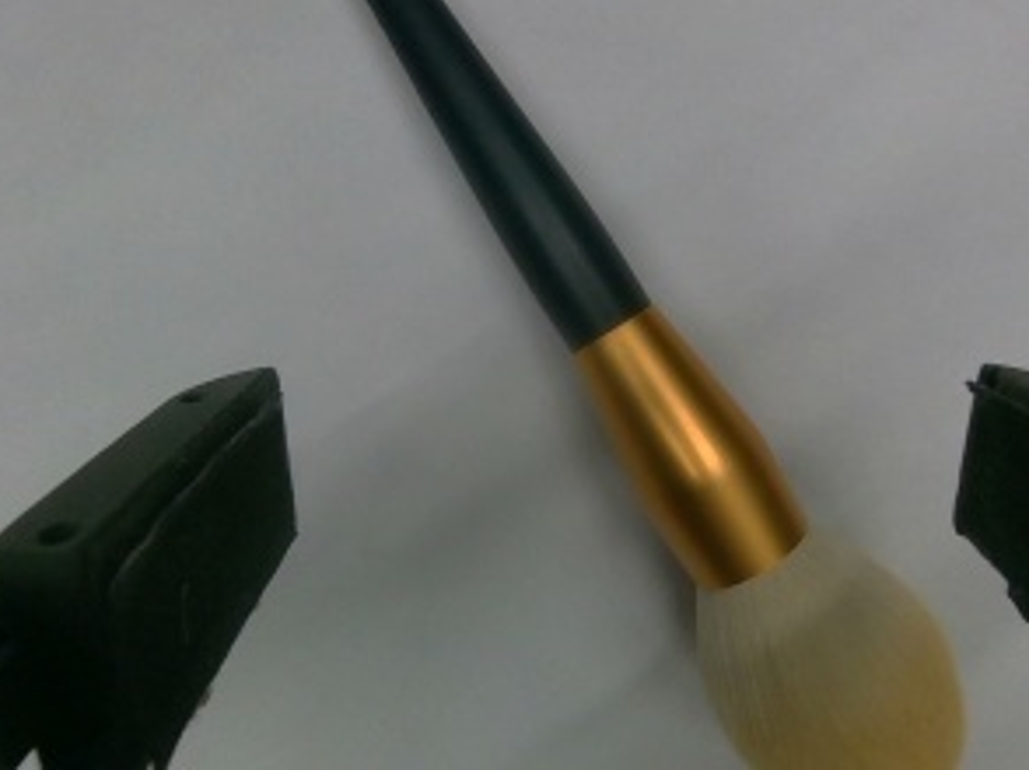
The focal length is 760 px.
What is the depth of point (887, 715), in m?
0.117
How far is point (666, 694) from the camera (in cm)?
15.3
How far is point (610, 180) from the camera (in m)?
0.148
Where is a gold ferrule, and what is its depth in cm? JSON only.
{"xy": [691, 446], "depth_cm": 12.7}
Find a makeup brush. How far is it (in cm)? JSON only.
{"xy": [824, 656], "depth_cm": 11.9}
